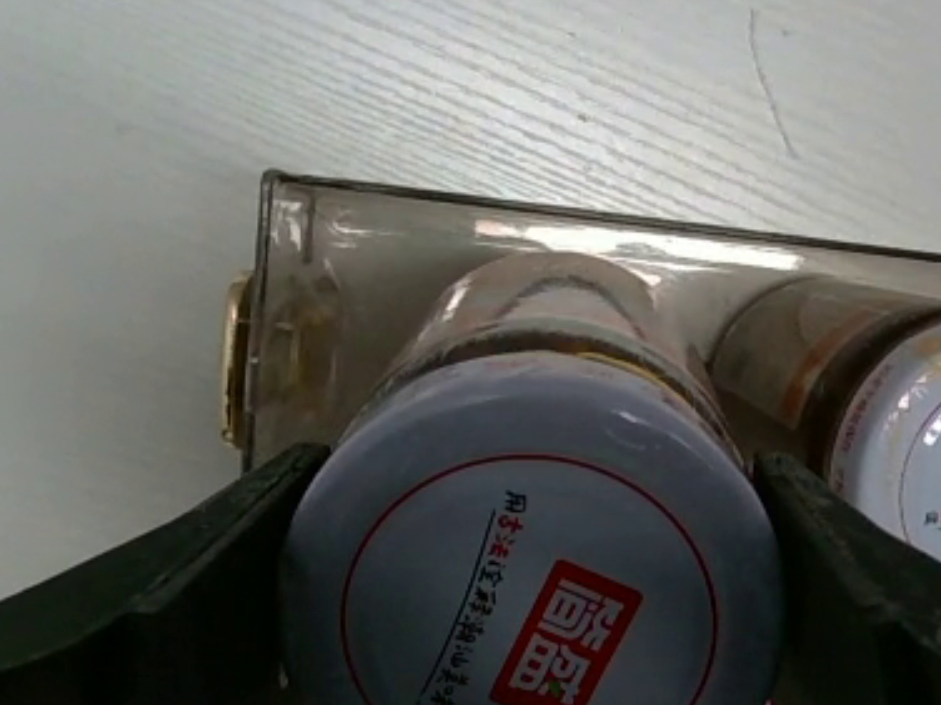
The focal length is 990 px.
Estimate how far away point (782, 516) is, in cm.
12.1
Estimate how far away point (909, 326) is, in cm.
18.5
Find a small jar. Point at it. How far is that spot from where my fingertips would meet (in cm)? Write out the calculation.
Where the fingertips would meet: pixel (541, 472), depth ≈ 14.9 cm
Small jar: pixel (531, 553), depth ≈ 11.1 cm
Forward = object depth − fingertip depth = 11.1 − 14.9 = -3.8 cm
Right of the fingertips ≈ 0.0 cm
Down from the fingertips ≈ 0.5 cm
Distance = √(forward² + right² + down²) = √((-3.8)² + 0.0² + 0.5²) = 3.8 cm
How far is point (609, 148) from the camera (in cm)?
25.5
